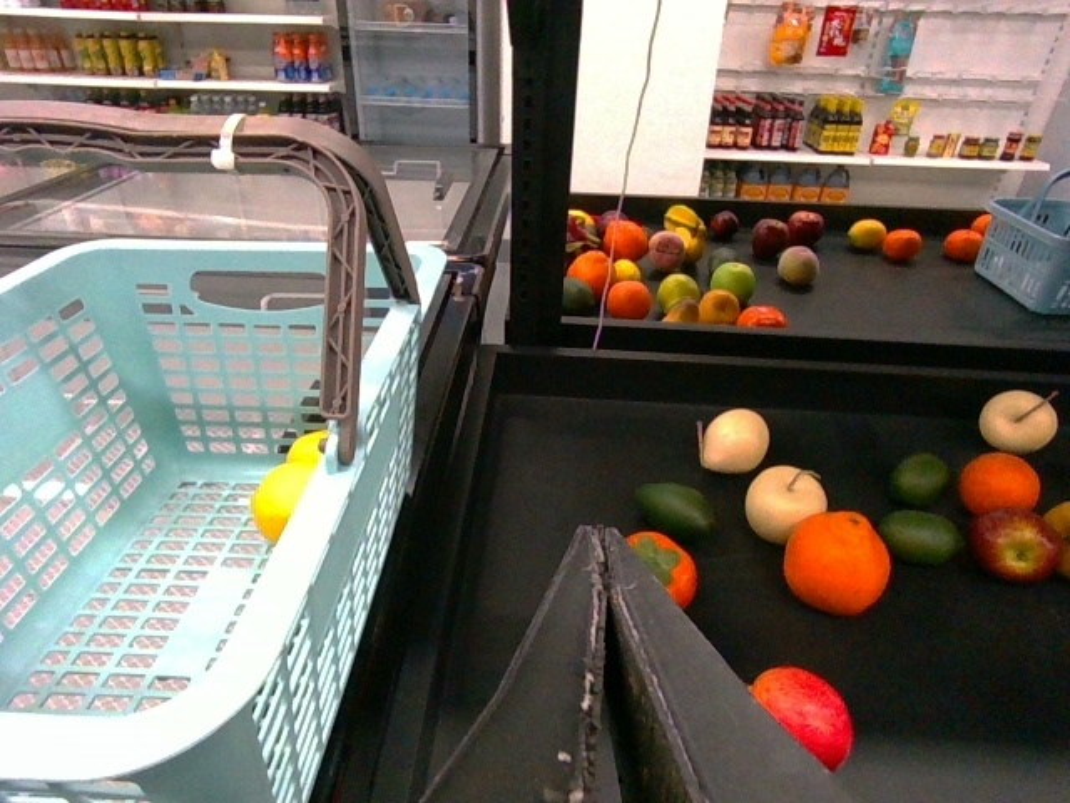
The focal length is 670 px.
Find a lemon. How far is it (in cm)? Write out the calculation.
Location: (273, 502)
Edges: (259, 529), (294, 461)
Size in pixels = √((294 − 259)² + (529 − 461)²) = 76 px
Physical size ≈ 5.0 cm
Distance from the camera = focal length × physical size ÷ size in pixels = 670 × 5.0 ÷ 76 = 44.1 cm
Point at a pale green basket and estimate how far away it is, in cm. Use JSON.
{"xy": [176, 648], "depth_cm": 40.4}
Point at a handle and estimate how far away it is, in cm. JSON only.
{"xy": [64, 129], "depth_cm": 26.0}
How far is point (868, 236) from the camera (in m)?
1.57
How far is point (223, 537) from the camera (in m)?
0.48
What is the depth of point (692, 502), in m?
0.70
